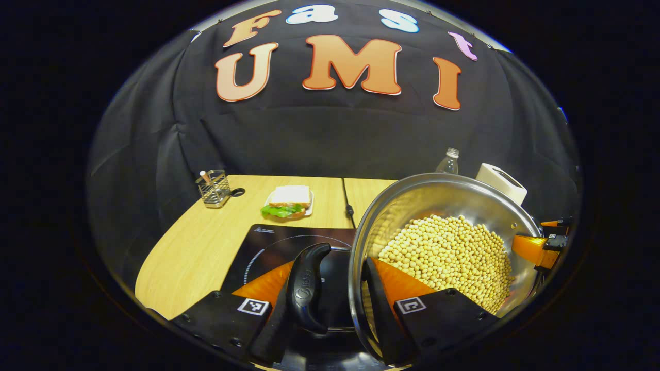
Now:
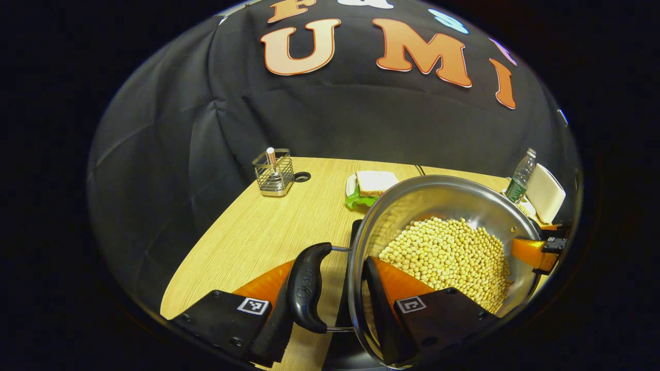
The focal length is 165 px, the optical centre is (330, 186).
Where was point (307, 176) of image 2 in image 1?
[242, 191]
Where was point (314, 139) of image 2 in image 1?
[255, 158]
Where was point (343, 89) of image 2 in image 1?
[275, 112]
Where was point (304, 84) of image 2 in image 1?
[245, 109]
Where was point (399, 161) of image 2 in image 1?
[327, 175]
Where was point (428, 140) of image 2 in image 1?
[359, 153]
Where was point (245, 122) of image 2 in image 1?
[201, 144]
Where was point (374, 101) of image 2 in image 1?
[301, 121]
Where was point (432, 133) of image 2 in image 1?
[361, 146]
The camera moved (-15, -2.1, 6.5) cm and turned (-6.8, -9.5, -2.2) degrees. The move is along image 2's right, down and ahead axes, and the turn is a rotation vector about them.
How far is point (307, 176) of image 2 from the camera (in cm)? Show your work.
Match in image 1: (242, 191)
Lens distortion: too large to triangulate
Depth by eye ~ 53.2 cm
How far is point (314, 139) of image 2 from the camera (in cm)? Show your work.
Match in image 1: (255, 158)
Lens distortion: too large to triangulate
Depth by eye ~ 62.6 cm
